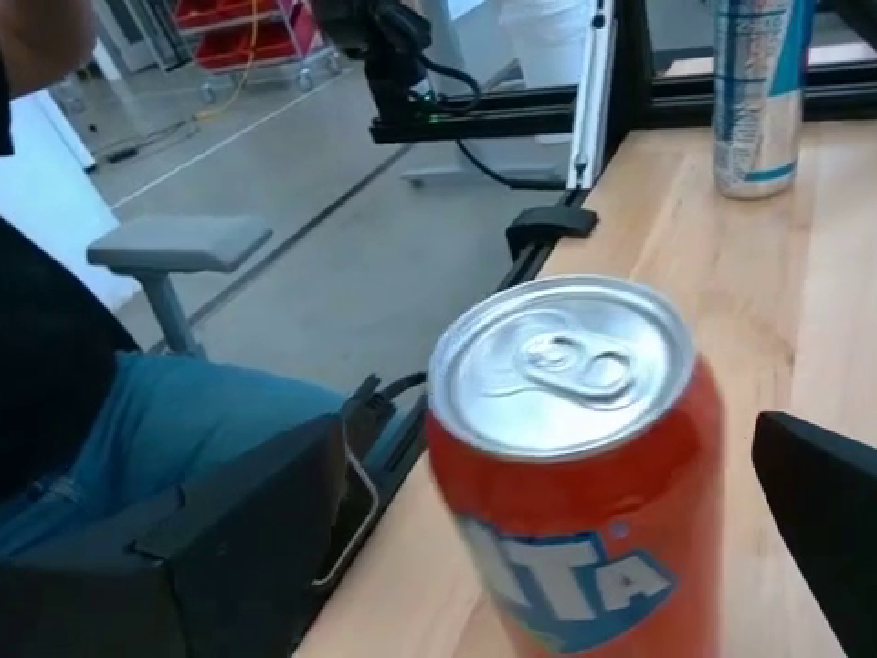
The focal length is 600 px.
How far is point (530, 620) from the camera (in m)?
0.127
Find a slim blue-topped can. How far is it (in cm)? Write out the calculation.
Pixel: (759, 148)
Opposite edges: (715, 98), (801, 100)
Size in pixels = sqrt((801 - 715)**2 + (100 - 98)**2) = 86 px
Physical size ~ 4.8 cm
Depth = focal length * physical size / size in pixels = 600 * 4.8 / 86 = 33.5 cm
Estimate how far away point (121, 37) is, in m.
4.960
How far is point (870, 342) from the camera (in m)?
0.267
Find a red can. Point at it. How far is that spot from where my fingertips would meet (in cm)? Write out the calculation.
Where the fingertips would meet: pixel (557, 433), depth ~ 10.9 cm
Red can: pixel (572, 430), depth ~ 10.6 cm
Forward = object depth - fingertip depth = 10.6 - 10.9 = -0.3 cm
Right of the fingertips ~ 0.2 cm
Down from the fingertips ~ -0.1 cm
Distance = sqrt(forward**2 + right**2 + down**2) = sqrt((-0.3)**2 + 0.2**2 + (-0.1)**2) = 0.4 cm
